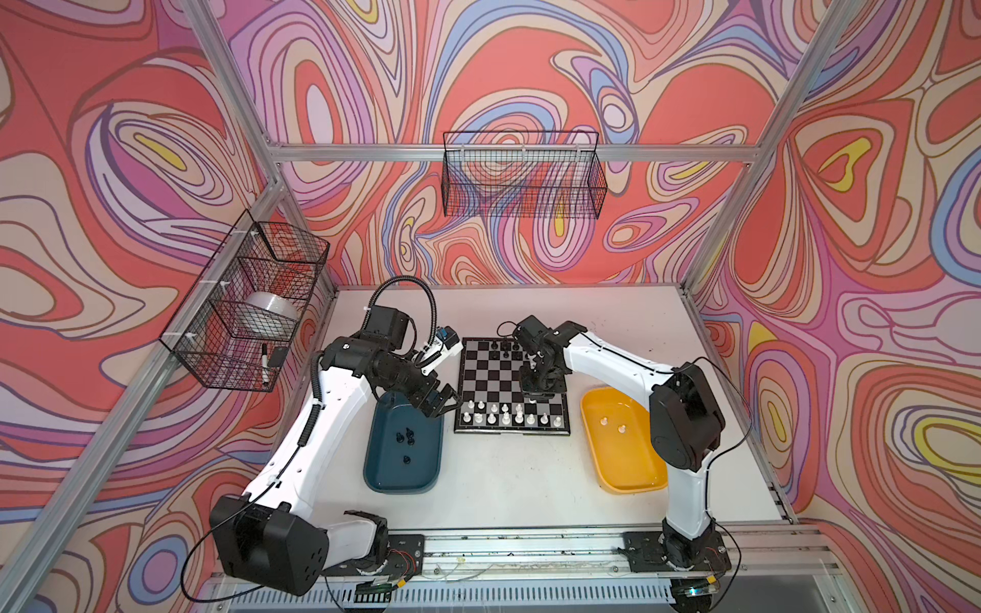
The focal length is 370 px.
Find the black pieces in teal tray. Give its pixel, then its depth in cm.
(410, 437), 89.2 cm
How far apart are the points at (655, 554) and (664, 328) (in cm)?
62.5
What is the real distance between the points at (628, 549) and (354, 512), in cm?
54.0
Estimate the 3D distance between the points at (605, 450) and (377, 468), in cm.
53.7
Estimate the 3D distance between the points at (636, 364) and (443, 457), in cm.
53.3
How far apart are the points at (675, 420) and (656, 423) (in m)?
0.031
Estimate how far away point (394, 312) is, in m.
0.614
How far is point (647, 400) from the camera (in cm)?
54.1
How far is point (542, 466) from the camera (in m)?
0.869
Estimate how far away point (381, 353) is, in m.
0.540
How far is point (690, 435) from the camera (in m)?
0.510
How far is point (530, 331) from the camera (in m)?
0.754
